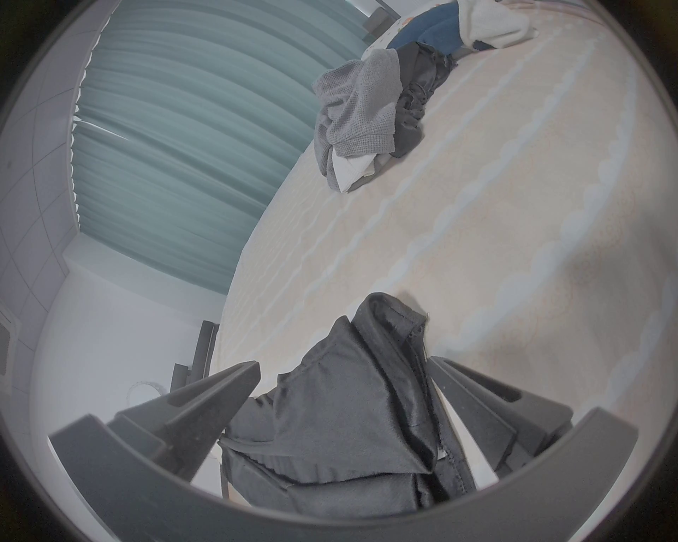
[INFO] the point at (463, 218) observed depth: 12.0 cm
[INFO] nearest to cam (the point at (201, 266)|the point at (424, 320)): The point at (424, 320)
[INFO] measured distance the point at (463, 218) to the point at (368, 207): 12.8 cm
